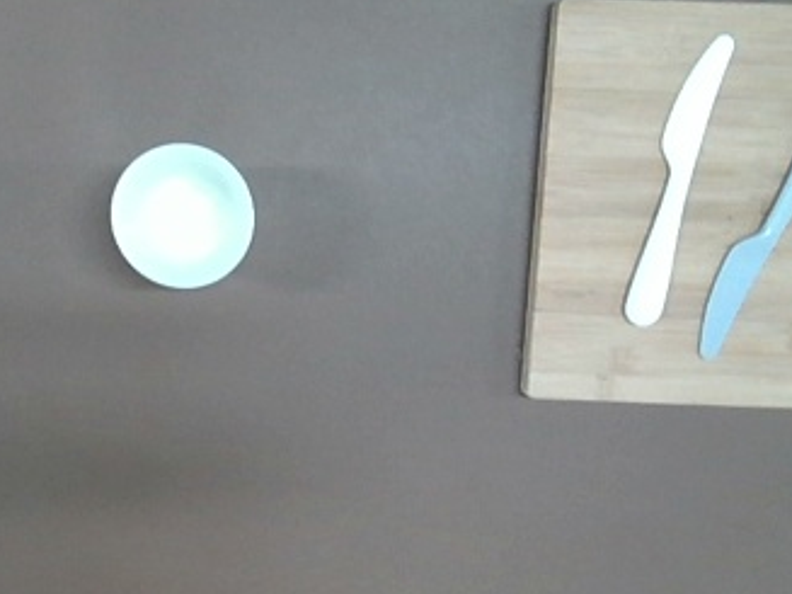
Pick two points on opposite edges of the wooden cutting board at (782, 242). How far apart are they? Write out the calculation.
Real size ≈ 23.7 cm
Endpoints: (776, 407), (791, 4)
Size in pixels = √((791 − 776)² + (407 − 4)²) = 403 px
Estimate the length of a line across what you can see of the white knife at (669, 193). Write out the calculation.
Real size ≈ 16.6 cm
Endpoints: (635, 322), (710, 44)
Size in pixels = √((710 − 635)² + (322 − 44)²) = 288 px
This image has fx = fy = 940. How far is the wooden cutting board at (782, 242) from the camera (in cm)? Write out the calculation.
Depth = focal length × real size / size in pixels = 940 × 23.7 / 403 = 55.3 cm
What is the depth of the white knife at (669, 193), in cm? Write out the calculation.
Depth = focal length × real size / size in pixels = 940 × 16.6 / 288 = 54.2 cm
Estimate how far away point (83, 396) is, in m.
0.601
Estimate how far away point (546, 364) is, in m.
0.579
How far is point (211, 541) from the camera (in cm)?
61.6
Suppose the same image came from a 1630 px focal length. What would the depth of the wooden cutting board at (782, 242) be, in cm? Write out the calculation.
Depth = focal length × real size / size in pixels = 1630 × 23.7 / 403 = 95.9 cm
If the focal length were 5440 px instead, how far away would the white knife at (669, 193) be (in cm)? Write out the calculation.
Depth = focal length × real size / size in pixels = 5440 × 16.6 / 288 = 313.6 cm
